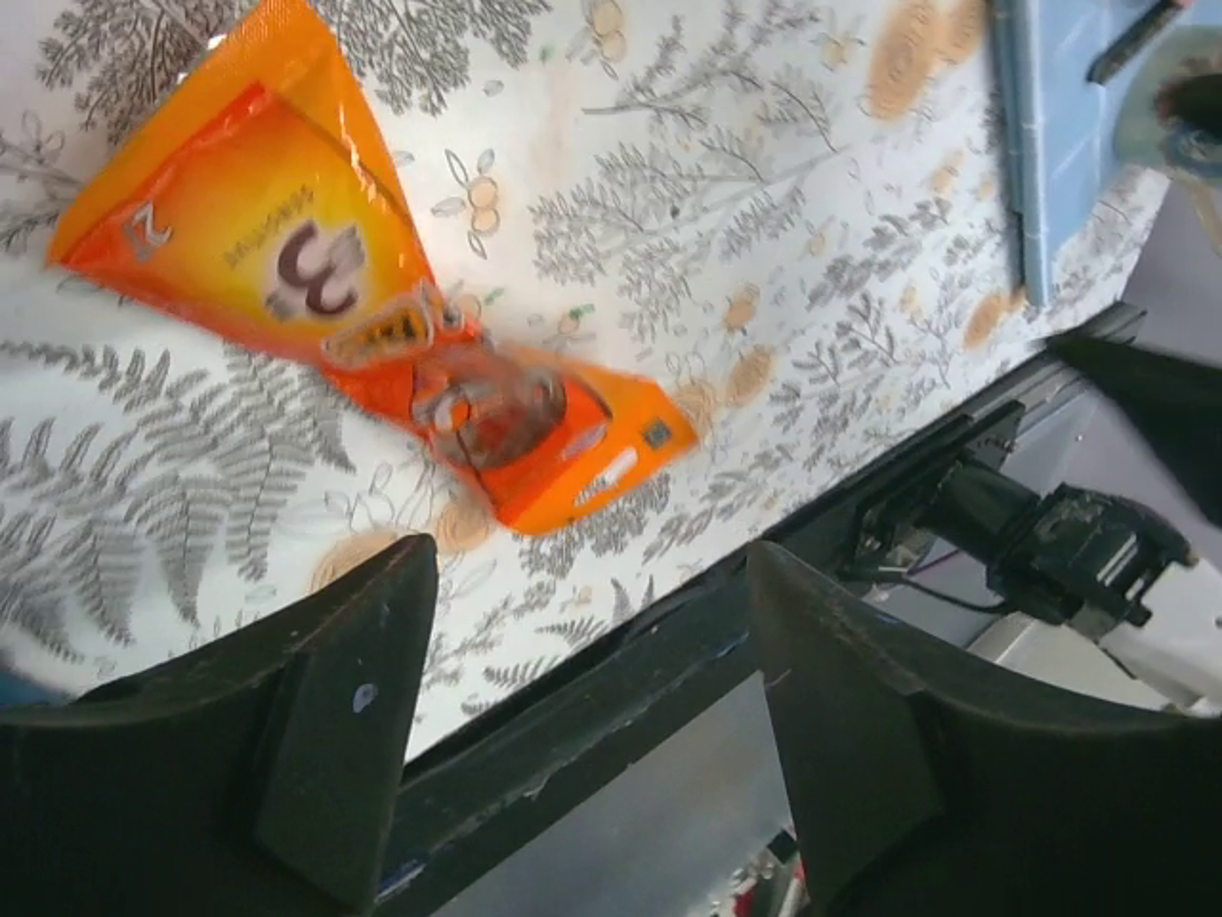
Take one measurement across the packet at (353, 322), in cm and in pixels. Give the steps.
Actual size ≈ 15.4 cm
Edge pixels: (159, 110), (544, 531)
Size in pixels = √((544 - 159)² + (531 - 110)²) = 570 px
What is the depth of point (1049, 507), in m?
0.489
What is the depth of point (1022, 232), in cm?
44.2
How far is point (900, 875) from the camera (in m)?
0.077
